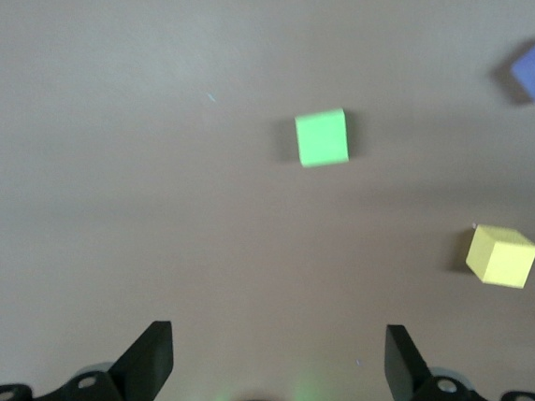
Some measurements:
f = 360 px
Operator: If someone named the wrong side of the yellow block at column 501, row 253 for the green block at column 321, row 131 from the camera's view, which side would the error say: right or left?
Robot: Right
Operator: Would the yellow block at column 501, row 253 be in the half of this photo touching the neighbouring image if the neighbour went on the right?
Robot: Yes
